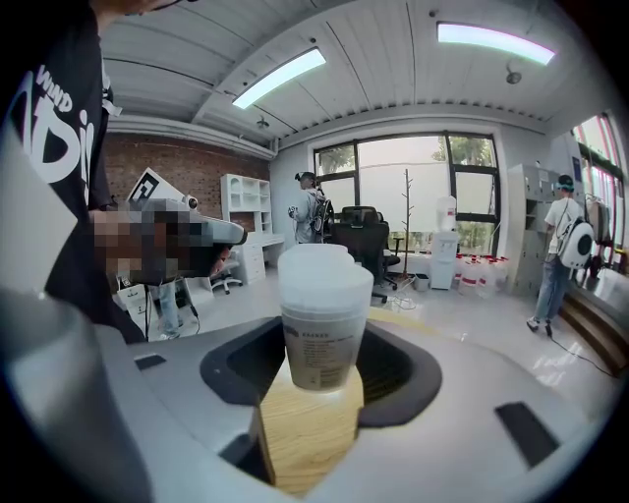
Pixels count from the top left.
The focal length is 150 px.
Prompt: please estimate depth for the point at (423, 295)
Response: The z-distance from the camera to the point at (423, 295) is 173 cm.

Prompt: distance camera the point at (415, 264)
Response: The point at (415, 264) is at a depth of 218 cm.

Prompt: I need to know which is nearer the camera, the point at (401, 297) or the point at (325, 130).
Response: When the point at (401, 297) and the point at (325, 130) are compared by distance to the camera, the closer is the point at (401, 297).

Prompt: the depth at the point at (407, 323)?
Response: The distance from the camera to the point at (407, 323) is 37 cm.

Prompt: Please compute the straight-line distance between the point at (407, 323) and the point at (297, 120).
Response: In the real scene, the point at (407, 323) and the point at (297, 120) are separated by 331 cm, point to point.

Prompt: Give an estimate of the distance between the point at (401, 297) and the point at (415, 264).
Response: From the point at (401, 297) to the point at (415, 264) it is 74 cm.

